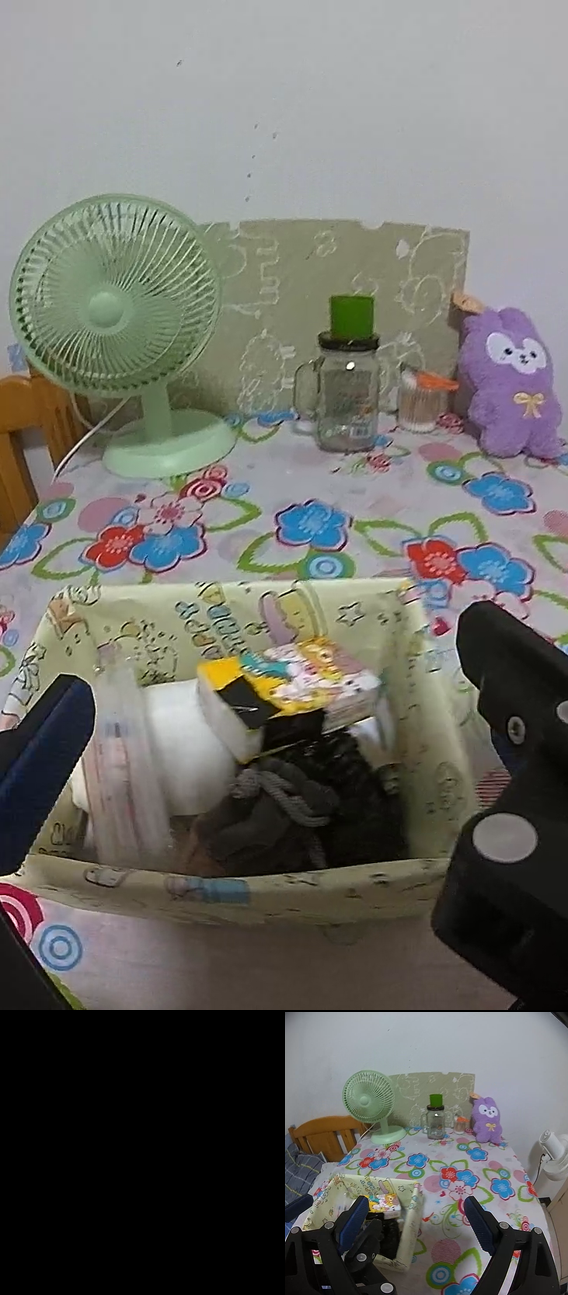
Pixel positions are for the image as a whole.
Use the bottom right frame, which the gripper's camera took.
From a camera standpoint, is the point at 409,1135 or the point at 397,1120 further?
the point at 397,1120

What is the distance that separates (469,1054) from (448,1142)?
43.0 centimetres

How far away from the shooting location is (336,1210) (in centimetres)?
23.1

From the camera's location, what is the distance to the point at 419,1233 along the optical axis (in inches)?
9.62

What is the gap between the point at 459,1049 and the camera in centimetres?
46.4

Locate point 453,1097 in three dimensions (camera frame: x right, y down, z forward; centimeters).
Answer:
(13.4, -27.1, 60.3)

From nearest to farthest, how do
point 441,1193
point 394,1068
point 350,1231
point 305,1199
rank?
point 350,1231
point 305,1199
point 441,1193
point 394,1068

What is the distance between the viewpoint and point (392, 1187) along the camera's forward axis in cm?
24.9

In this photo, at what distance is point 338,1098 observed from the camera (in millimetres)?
636

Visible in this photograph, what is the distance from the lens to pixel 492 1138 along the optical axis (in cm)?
52.7

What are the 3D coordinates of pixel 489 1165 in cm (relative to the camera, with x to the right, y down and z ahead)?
(21.5, 3.7, 42.0)

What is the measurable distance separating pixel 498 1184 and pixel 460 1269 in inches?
10.14

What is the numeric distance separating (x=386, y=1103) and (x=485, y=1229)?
477 mm

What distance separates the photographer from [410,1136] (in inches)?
24.12

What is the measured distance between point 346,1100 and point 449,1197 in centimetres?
49.9

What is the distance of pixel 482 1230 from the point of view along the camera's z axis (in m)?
0.073

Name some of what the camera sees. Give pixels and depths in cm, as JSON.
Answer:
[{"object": "bin", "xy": [411, 1219], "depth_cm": 17.7}, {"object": "packet", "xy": [387, 1203], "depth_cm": 22.0}]

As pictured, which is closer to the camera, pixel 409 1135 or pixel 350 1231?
pixel 350 1231
